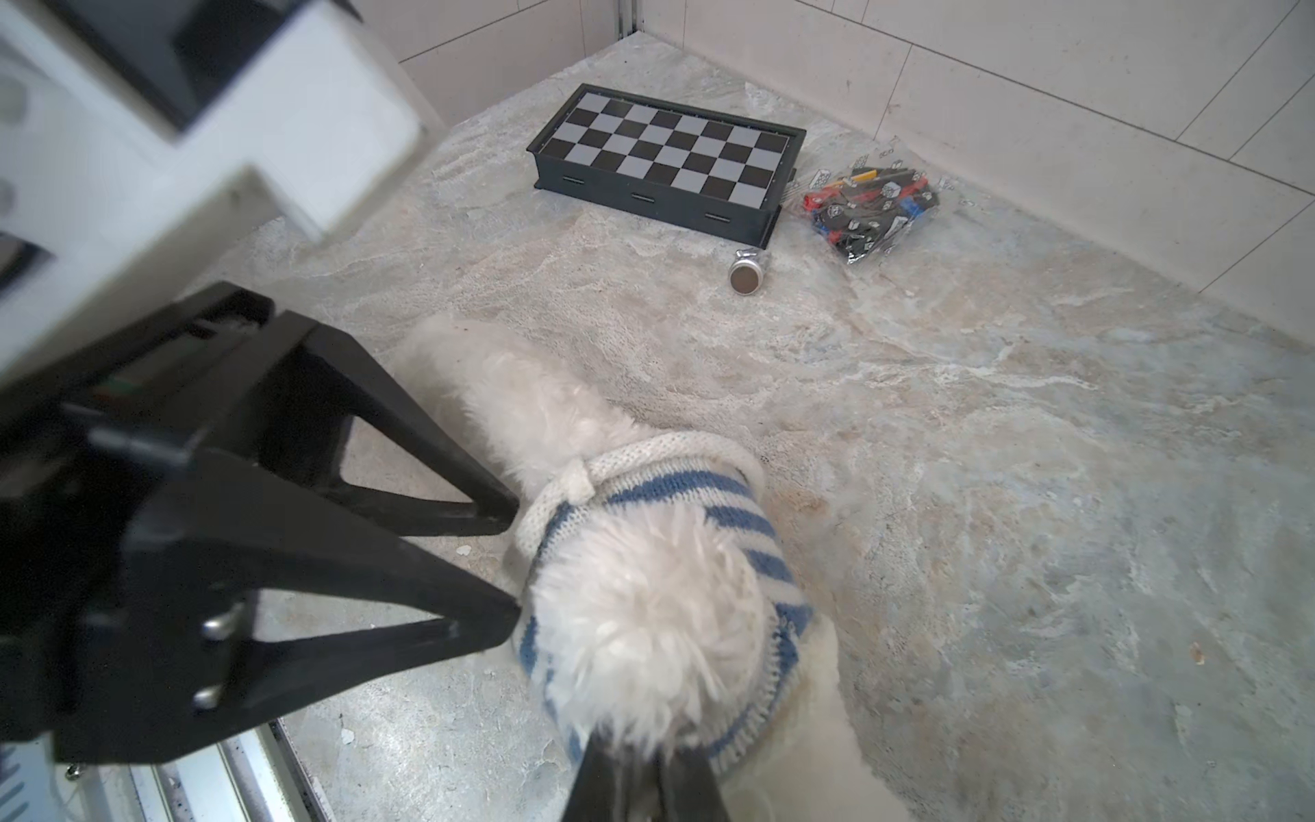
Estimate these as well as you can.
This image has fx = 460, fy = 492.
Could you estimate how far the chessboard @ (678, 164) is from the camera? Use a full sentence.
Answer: Measured from the camera, the chessboard @ (678, 164) is 43.8 centimetres away.
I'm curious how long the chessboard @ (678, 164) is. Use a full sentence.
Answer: The overall length of the chessboard @ (678, 164) works out to 24.6 centimetres.
